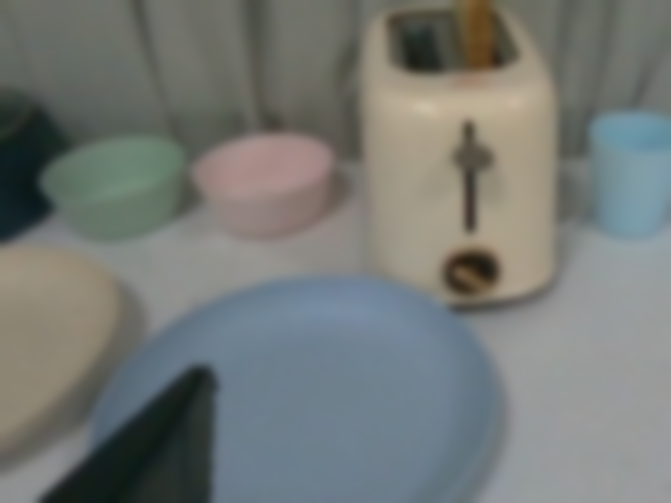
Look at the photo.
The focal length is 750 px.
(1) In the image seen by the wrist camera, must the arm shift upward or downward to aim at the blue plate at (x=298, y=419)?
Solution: down
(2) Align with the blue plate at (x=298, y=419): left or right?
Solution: left
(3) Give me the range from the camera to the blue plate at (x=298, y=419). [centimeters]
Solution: around 43.7 centimeters
